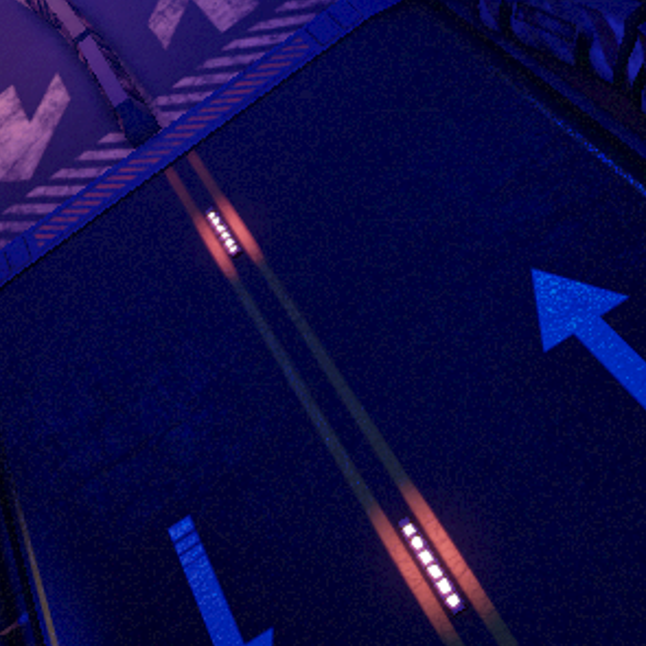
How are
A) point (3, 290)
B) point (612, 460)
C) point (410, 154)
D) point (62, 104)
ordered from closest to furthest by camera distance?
point (612, 460) < point (410, 154) < point (3, 290) < point (62, 104)

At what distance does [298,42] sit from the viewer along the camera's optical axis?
12982 millimetres

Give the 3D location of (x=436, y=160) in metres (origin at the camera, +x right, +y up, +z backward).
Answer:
(1.61, 2.25, -10.59)

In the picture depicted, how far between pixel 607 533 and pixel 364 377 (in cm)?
342

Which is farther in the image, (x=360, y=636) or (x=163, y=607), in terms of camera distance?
(x=163, y=607)

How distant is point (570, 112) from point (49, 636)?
998 centimetres

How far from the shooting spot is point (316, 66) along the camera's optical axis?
1261 centimetres

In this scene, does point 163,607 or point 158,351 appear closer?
point 163,607

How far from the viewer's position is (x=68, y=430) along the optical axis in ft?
34.1

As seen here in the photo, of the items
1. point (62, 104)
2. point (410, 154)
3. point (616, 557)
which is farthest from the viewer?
point (62, 104)

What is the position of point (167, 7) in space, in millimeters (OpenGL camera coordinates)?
(-3262, 6372, -15262)

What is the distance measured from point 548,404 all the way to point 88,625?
21.0 ft

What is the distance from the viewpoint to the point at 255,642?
7.76 metres

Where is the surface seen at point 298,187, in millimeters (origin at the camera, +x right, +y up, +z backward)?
(-411, 2035, -11295)

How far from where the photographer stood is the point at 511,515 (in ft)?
24.9

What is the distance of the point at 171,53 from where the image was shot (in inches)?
566

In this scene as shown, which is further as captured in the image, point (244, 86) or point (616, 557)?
point (244, 86)

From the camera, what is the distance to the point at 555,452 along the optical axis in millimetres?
7811

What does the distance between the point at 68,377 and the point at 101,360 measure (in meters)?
0.63

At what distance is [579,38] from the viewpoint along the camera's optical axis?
32.8 ft

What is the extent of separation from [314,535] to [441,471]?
1698 mm

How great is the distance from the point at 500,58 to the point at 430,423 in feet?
19.5

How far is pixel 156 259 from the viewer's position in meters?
11.6
